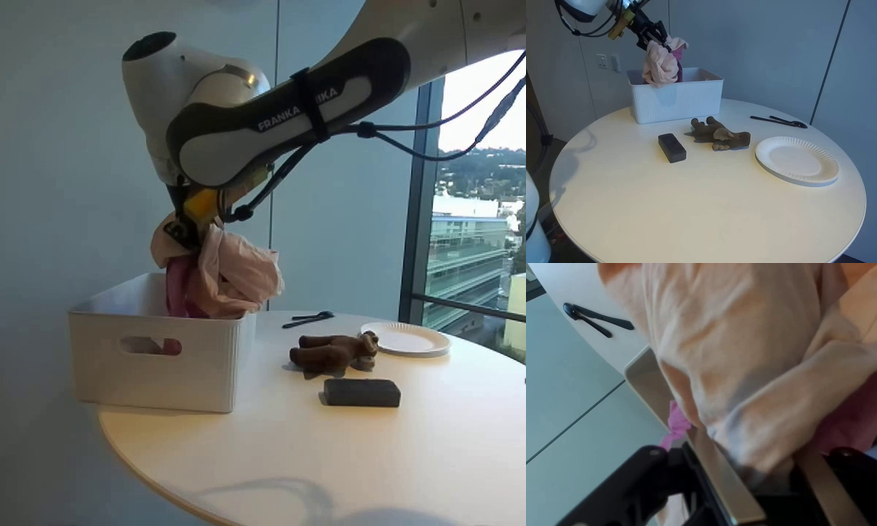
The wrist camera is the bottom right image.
depth of the spot at [641, 384]
(in centimeters) 42.9 cm.
depth of the spot at [538, 456]
(in centimeters) 82.5 cm.
depth of the spot at [567, 400]
(in centimeters) 97.0 cm.
